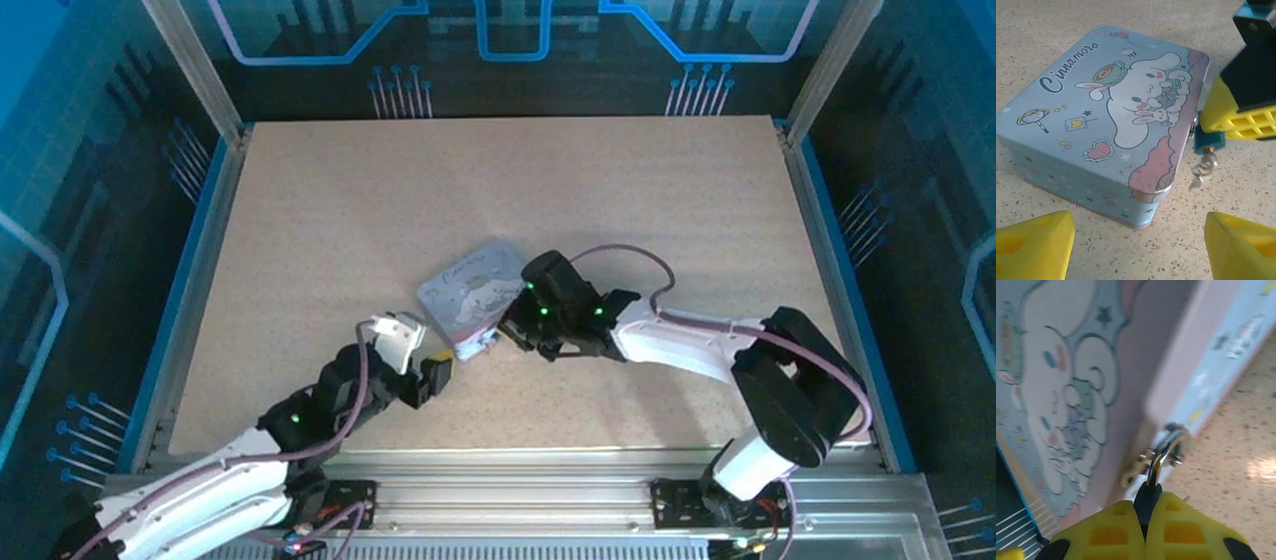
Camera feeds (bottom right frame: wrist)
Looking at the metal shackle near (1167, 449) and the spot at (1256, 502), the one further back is the spot at (1256, 502).
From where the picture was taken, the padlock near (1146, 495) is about 9.2 cm away.
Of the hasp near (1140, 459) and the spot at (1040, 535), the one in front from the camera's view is the hasp near (1140, 459).
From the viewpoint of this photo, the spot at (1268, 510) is 13.5 cm away.
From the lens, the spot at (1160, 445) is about 9.5 cm away.
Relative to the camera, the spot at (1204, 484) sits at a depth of 16.2 cm.
